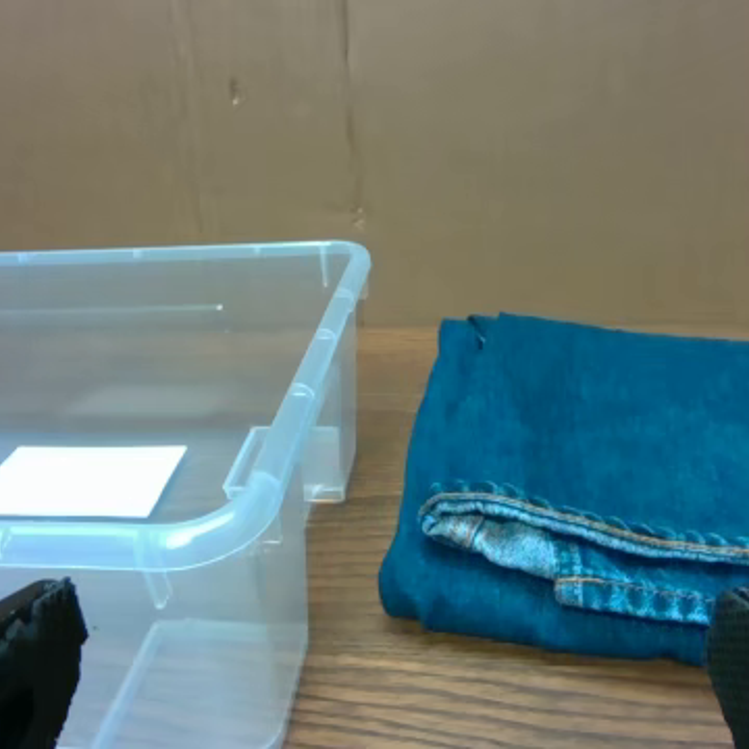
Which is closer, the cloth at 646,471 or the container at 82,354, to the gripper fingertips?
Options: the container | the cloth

the cloth

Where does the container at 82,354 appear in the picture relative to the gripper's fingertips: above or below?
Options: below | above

above

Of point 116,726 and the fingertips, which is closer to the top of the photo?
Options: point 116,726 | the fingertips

the fingertips

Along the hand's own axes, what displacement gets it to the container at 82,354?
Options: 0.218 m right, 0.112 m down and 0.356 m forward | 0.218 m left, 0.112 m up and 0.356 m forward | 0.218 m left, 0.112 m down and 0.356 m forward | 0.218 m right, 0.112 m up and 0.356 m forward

0.218 m left, 0.112 m down and 0.356 m forward

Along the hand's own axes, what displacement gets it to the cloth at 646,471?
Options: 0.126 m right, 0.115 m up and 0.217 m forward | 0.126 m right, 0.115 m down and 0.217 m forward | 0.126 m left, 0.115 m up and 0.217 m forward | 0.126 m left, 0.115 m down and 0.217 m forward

0.126 m right, 0.115 m down and 0.217 m forward

